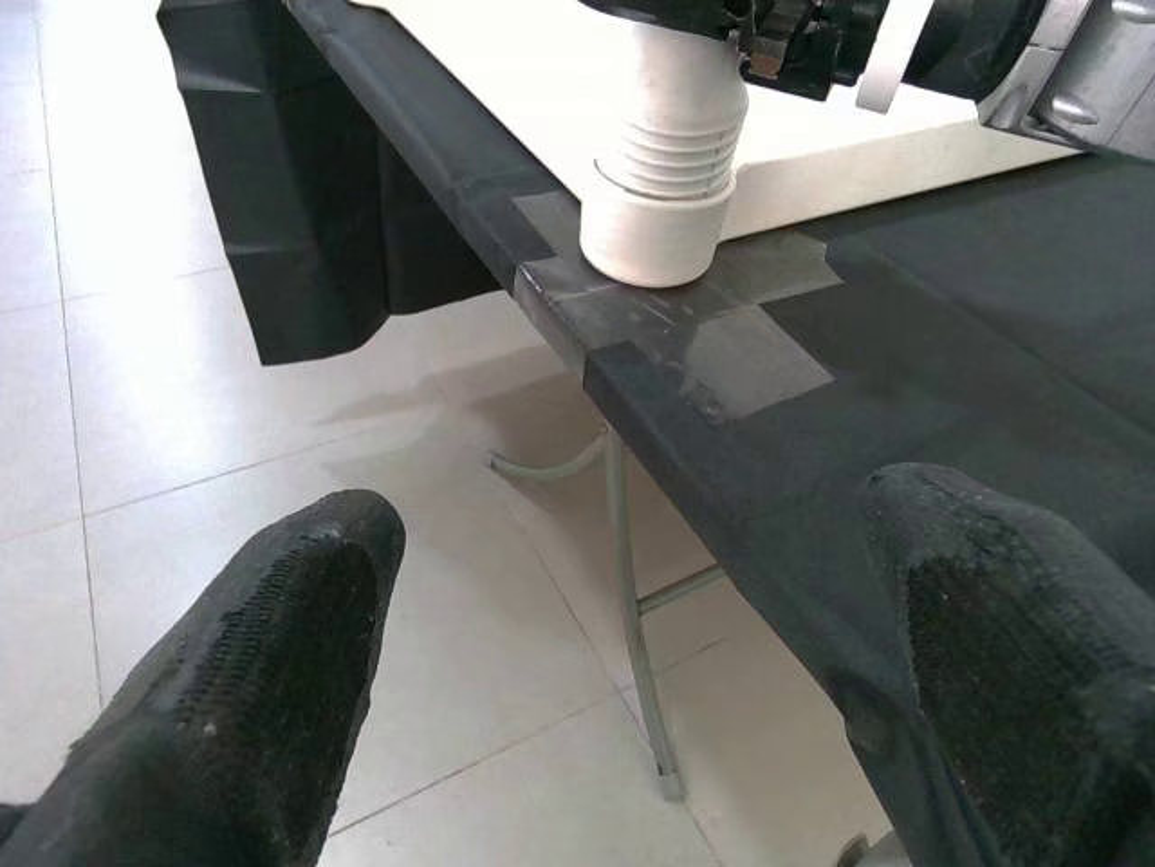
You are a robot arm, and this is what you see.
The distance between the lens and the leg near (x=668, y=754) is 82.7 centimetres.
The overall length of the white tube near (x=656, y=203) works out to 9.3 centimetres.
